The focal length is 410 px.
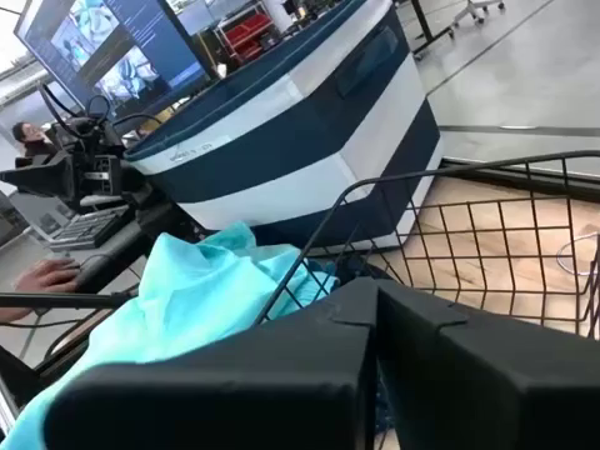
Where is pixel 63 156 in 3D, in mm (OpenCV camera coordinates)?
(-326, -94, 588)

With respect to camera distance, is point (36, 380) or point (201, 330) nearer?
point (201, 330)

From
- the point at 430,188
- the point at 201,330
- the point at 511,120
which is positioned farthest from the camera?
the point at 511,120

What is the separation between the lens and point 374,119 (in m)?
0.466

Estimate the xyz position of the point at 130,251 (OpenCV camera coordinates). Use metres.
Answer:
(-0.420, 0.067, 1.051)

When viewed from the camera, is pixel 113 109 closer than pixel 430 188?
No

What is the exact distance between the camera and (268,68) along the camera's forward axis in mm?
715

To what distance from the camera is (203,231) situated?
78.5cm

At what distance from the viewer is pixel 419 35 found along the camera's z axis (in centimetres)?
496.7

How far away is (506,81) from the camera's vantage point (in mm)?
2939

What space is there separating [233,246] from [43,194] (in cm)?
27.4

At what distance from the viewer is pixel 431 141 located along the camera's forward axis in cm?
56.9

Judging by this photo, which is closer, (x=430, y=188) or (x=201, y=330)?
(x=201, y=330)

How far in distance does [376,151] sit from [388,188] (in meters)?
0.047

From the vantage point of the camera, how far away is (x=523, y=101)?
2.549 metres

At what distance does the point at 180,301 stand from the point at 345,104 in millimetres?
260

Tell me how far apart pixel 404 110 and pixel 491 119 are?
2.446 metres

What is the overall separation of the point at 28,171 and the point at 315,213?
1.268ft

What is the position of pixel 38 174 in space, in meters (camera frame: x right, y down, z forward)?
(-0.348, -0.068, 0.571)

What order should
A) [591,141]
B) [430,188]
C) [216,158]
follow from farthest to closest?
[591,141], [430,188], [216,158]

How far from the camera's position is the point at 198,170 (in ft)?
1.695

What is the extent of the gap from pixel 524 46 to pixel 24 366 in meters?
3.946

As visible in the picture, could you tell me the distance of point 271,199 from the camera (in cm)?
51.1
